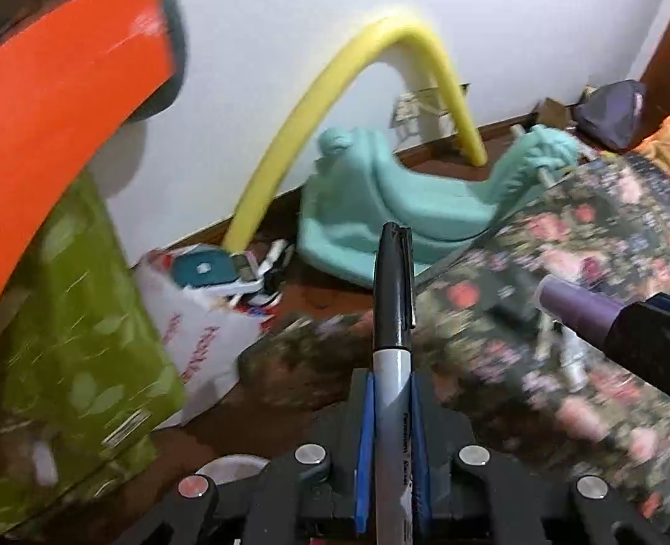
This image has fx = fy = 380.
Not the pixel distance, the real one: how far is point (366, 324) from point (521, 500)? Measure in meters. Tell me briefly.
Measured point to point, point (366, 324) and point (521, 500) are 0.264 metres apart.
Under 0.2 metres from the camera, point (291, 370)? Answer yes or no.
no
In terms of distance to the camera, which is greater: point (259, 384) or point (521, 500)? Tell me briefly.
Of point (259, 384) and point (521, 500), the more distant from the viewpoint is point (259, 384).
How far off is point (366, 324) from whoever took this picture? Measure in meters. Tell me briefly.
Relative to the camera, point (366, 324) sits at a depth of 0.320 metres.
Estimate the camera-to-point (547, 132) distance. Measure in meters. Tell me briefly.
Point (547, 132) appears at a camera distance of 0.669 metres.
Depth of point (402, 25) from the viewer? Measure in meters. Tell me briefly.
Measured from the camera, point (402, 25) is 0.711 metres away.
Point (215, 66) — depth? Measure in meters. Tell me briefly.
The camera sees point (215, 66) at a depth of 0.603 metres.
